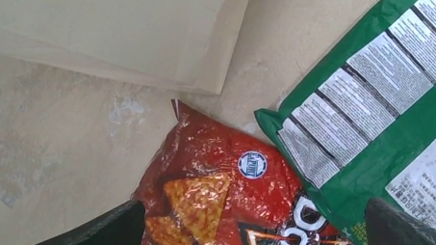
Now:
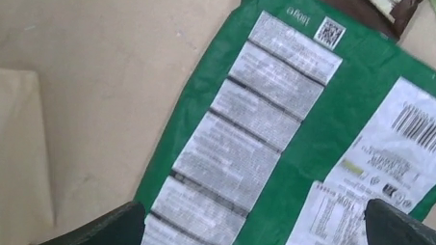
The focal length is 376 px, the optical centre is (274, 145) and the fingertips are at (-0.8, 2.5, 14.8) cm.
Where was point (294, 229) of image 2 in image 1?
[434, 142]
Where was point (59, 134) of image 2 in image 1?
[252, 23]
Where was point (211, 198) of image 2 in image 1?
[371, 93]
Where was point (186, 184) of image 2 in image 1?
[353, 77]
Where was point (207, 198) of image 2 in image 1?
[368, 92]
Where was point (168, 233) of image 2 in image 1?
[327, 111]
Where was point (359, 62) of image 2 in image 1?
out of view
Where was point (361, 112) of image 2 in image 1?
out of view
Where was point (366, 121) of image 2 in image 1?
out of view
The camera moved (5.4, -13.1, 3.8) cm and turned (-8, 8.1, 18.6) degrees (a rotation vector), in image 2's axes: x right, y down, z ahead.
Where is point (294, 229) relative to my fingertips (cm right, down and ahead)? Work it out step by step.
Same point in image 1: (434, 142)
Lens distortion: small
Corrected for the turn = (434, 142) rotated by (8, -8.1, -18.6) degrees = (360, 50)
Shift in y = 50 - 229 = -179 px
Pixels from centre = 50 - 145 = -95 px
Depth = (focal length * move down - pixels from centre * move ahead) / shift = (376 * (-13.1) - (-95) * 3.8) / (-179) = (-4925.6 - (-361)) / (-179) = -4564.6 / (-179) = 25.5 cm
Right of the camera = (x - centre x) * depth / focal length = (294 - 274) * 25.5 / 376 = 1.4 cm
Down from the camera = (y - centre y) * depth / focal length = (229 - 145) * 25.5 / 376 = 5.7 cm
Offset = (right, down, depth) - fingertips = (1.4, 5.7, 25.5) - (-0.8, 2.5, 14.8) = (2.2, 3.2, 10.7) cm
Between the fingers? no
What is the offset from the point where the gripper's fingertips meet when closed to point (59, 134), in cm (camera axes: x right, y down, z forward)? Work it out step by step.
Same point in image 1: (252, 23)
Lens distortion: small
Corrected for the turn = (252, 23) rotated by (8, -8.1, -18.6) degrees = (146, -18)
Shift in y = -18 - 134 = -152 px
Pixels from centre = -18 - 145 = -163 px
Depth = (focal length * move down - pixels from centre * move ahead) / shift = (376 * (-13.1) - (-163) * 3.8) / (-152) = (-4925.6 - (-619.4)) / (-152) = -4306.2 / (-152) = 28.3 cm
Right of the camera ~ -16.4 cm
Down from the camera ~ -0.8 cm
Offset = (right, down, depth) - fingertips = (-16.4, -0.8, 28.3) - (-0.8, 2.5, 14.8) = (-15.6, -3.3, 13.5) cm
Between the fingers? no
